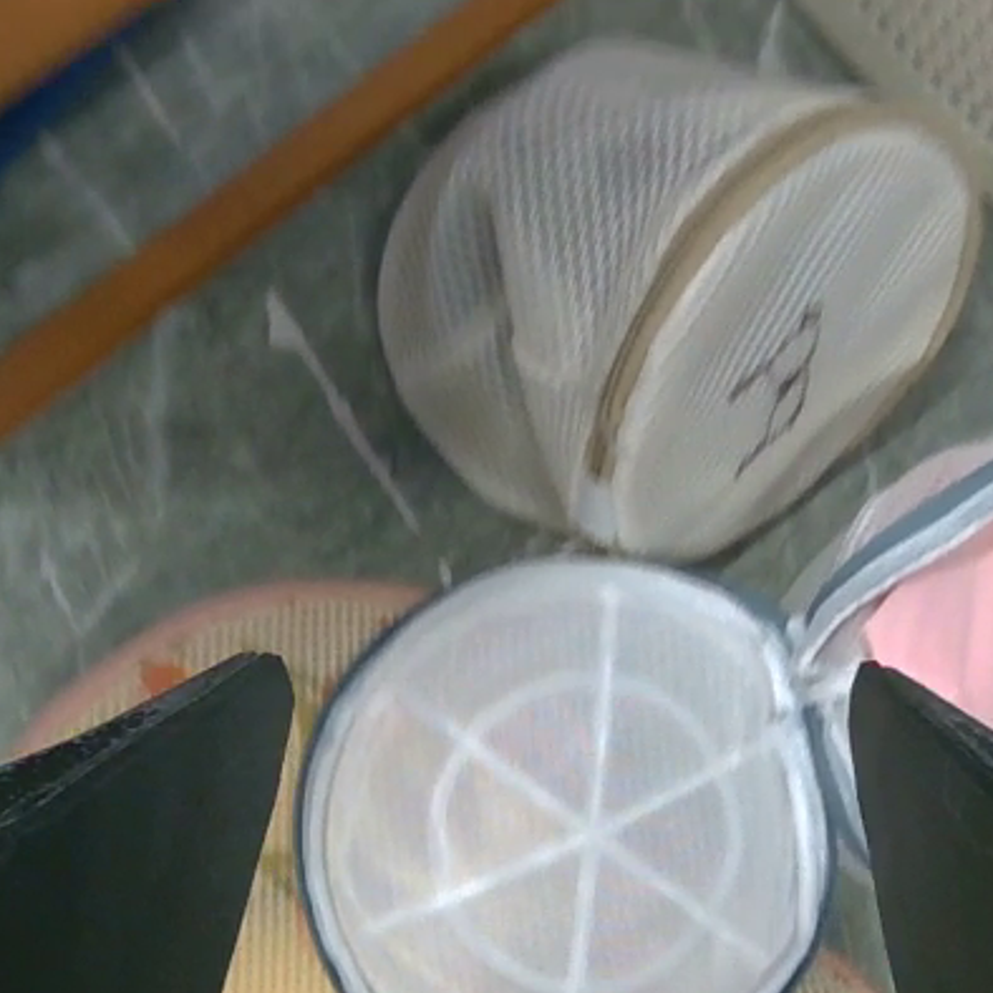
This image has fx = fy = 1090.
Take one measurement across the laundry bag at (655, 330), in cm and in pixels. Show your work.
True size ≈ 13.4 cm
Endpoints: (588, 539), (738, 73)
Size in pixels = √((738 − 588)² + (539 − 73)²) = 490 px
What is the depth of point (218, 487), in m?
0.366
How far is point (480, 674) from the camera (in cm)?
31.4
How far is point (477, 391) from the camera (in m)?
0.338
